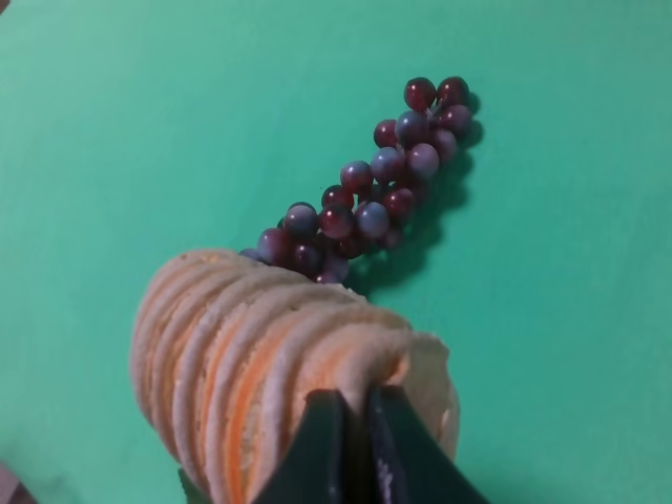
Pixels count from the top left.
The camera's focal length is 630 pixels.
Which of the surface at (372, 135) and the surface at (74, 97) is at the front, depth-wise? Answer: Of the surface at (372, 135) and the surface at (74, 97), the lower depth value goes to the surface at (372, 135).
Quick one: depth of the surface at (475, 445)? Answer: The camera is separated from the surface at (475, 445) by 30.9 cm.
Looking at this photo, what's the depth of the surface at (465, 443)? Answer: Looking through the camera, the surface at (465, 443) is about 31.1 cm away.
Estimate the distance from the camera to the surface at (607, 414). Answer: The distance from the camera to the surface at (607, 414) is 10.6 cm.
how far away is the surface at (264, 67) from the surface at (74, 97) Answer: In the real scene, the surface at (74, 97) and the surface at (264, 67) are separated by 21.7 cm, point to point.
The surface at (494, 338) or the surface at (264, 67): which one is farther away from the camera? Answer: When the surface at (494, 338) and the surface at (264, 67) are compared by camera distance, the farther is the surface at (264, 67).
